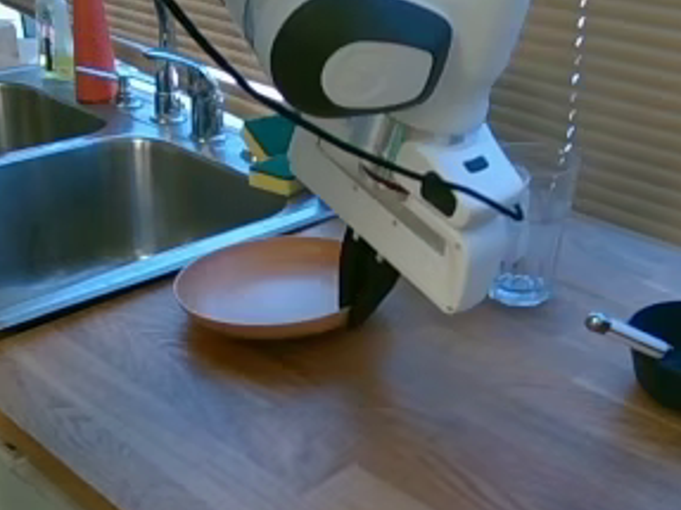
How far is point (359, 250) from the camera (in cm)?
73.2
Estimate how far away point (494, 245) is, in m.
0.643
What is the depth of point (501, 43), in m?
0.571
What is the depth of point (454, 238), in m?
0.631
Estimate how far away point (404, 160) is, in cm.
62.0
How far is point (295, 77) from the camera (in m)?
0.529
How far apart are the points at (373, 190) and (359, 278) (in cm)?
8.4
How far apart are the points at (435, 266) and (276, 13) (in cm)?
21.7
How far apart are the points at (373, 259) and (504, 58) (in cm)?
19.5
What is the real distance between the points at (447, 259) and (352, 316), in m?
0.137
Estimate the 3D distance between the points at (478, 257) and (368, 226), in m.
0.105
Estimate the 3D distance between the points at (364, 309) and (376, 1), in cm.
29.0
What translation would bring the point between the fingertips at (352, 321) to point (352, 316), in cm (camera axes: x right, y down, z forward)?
0.0, -0.3, -1.9
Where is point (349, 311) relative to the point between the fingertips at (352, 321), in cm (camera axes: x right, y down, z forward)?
-0.2, -0.7, -1.9
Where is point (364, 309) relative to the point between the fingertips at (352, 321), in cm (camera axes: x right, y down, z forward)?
1.0, -0.8, -3.1
